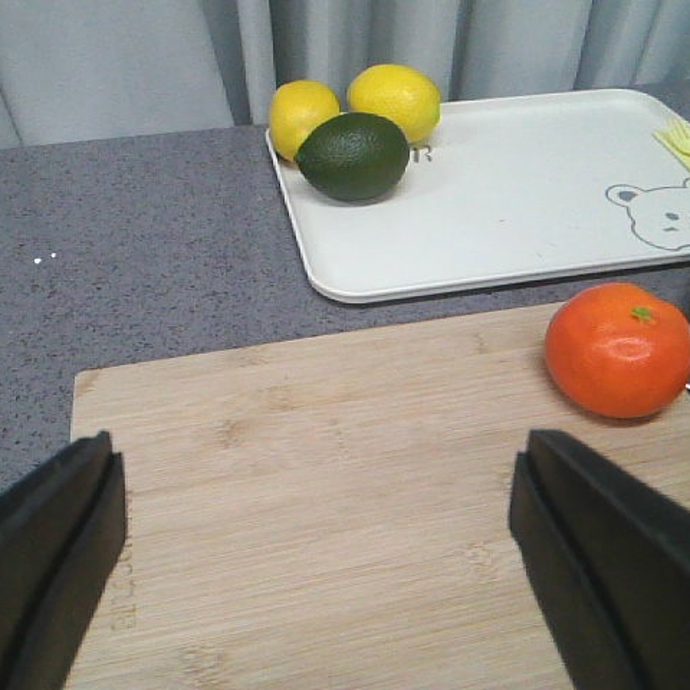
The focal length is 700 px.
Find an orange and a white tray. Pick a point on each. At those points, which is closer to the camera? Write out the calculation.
Orange: pixel (620, 350), depth: about 34.9 cm
White tray: pixel (519, 201), depth: about 55.3 cm
Comparison: 34.9 < 55.3
Answer: orange
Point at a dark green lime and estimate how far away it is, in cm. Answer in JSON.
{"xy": [352, 157], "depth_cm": 51.2}
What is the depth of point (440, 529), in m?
0.323
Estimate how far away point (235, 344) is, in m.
0.434
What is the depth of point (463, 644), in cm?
28.4
